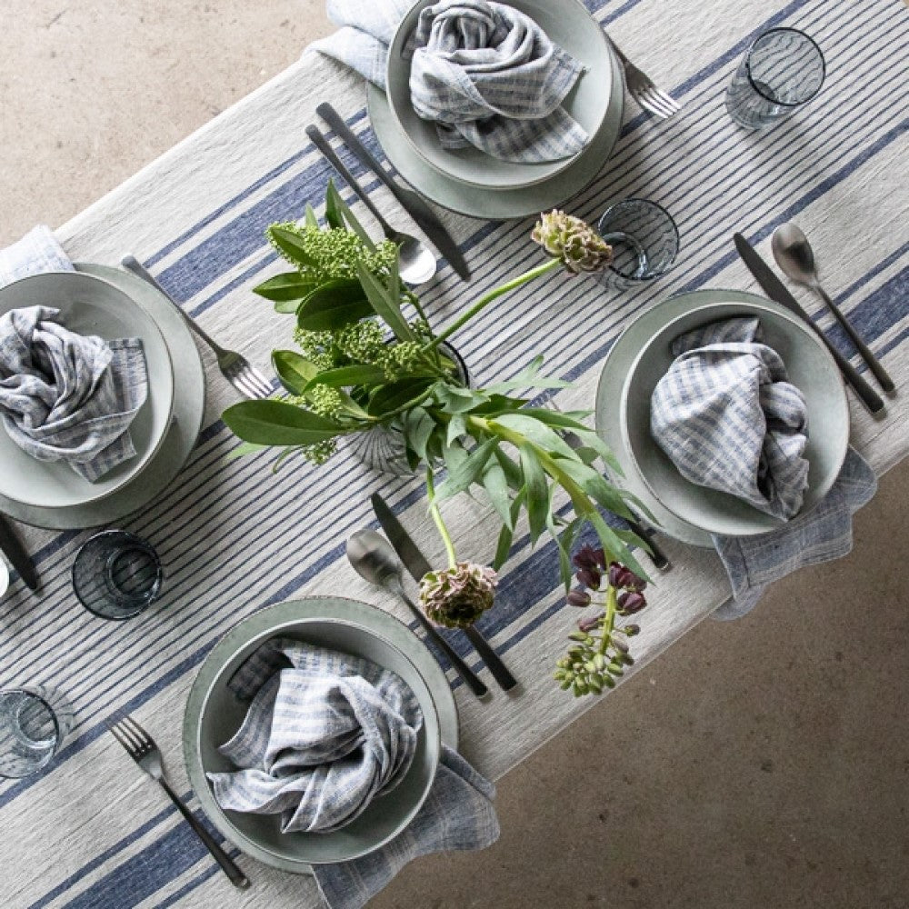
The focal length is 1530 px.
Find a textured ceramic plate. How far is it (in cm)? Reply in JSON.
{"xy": [297, 627], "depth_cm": 140.2}
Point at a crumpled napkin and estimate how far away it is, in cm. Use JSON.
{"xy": [316, 736], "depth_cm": 134.7}
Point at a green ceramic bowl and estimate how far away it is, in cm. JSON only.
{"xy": [230, 713], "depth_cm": 142.3}
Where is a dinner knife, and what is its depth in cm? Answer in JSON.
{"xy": [420, 571], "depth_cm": 148.7}
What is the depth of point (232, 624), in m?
1.505
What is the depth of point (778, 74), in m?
1.589
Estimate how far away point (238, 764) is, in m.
1.411
